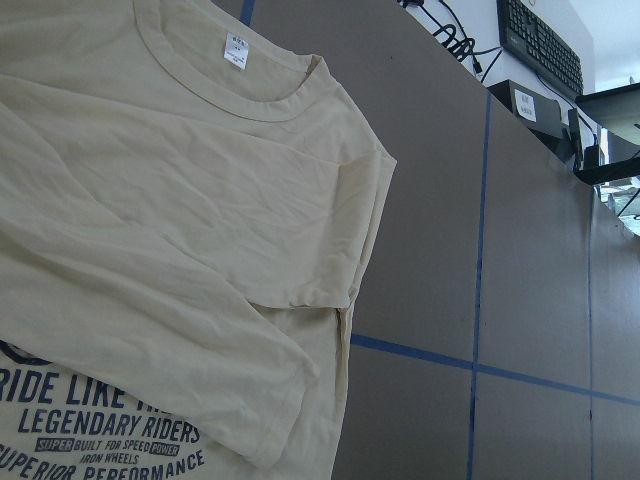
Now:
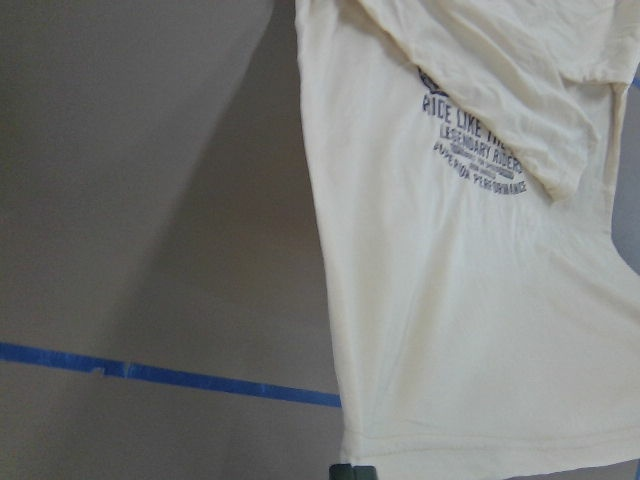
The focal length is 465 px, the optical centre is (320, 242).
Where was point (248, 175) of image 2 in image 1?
out of view
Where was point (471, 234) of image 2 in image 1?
out of view
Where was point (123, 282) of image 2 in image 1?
out of view
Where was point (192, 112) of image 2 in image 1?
out of view
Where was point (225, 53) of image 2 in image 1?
out of view
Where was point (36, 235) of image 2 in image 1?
out of view
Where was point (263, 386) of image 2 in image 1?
out of view
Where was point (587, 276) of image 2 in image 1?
out of view
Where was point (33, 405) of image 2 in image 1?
out of view
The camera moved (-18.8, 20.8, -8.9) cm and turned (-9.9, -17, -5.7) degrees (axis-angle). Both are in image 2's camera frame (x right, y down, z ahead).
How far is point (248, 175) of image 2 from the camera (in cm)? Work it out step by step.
Same point in image 1: out of view, so can't triangulate
Depth ≈ 32.9 cm
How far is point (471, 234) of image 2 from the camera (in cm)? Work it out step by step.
Same point in image 1: out of view, so can't triangulate
Depth ≈ 39.3 cm
